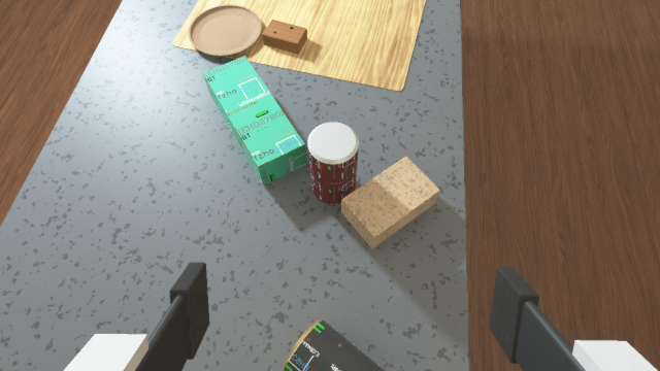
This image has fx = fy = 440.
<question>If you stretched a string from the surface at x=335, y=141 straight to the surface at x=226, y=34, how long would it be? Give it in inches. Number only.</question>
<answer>15.9</answer>
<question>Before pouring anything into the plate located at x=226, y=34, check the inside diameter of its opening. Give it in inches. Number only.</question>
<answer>5.1</answer>
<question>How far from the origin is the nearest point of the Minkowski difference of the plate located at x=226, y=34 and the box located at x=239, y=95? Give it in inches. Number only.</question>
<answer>2.2</answer>
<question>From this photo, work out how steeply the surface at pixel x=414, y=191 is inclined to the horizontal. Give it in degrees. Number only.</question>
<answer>0</answer>
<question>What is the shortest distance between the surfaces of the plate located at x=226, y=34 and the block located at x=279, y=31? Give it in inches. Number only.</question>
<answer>0.5</answer>
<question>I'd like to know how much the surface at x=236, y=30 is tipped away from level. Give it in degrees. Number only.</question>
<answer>0</answer>
